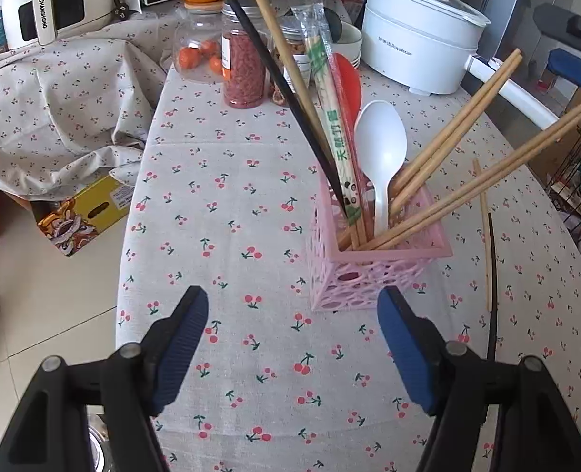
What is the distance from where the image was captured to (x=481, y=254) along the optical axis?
27.6 centimetres

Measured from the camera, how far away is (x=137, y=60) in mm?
402

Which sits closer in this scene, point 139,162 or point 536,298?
point 536,298

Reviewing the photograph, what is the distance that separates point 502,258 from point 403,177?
0.656 ft

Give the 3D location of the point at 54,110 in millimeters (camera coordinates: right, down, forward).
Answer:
(-414, -210, 350)

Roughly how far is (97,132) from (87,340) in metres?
0.420

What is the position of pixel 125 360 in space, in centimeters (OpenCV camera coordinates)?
(-4.7, 3.6, 6.9)

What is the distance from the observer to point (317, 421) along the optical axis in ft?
0.606

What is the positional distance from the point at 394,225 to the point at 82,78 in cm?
51.5

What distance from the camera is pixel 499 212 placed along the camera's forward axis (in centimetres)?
31.3

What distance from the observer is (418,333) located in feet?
0.278

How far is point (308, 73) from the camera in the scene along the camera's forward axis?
33.8 cm

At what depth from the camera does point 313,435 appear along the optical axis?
0.179 m

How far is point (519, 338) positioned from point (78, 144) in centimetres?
73.1

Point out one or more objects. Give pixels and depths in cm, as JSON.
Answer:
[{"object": "table", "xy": [233, 183], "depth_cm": 29.4}, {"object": "black stick", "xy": [277, 78], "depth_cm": 13.1}, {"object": "pink basket", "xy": [375, 269], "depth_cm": 17.4}, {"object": "white spoon", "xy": [379, 140], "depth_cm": 17.1}]

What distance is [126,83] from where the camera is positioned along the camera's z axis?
40.8 cm

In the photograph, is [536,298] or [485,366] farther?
[536,298]

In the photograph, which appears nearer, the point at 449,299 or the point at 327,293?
the point at 327,293
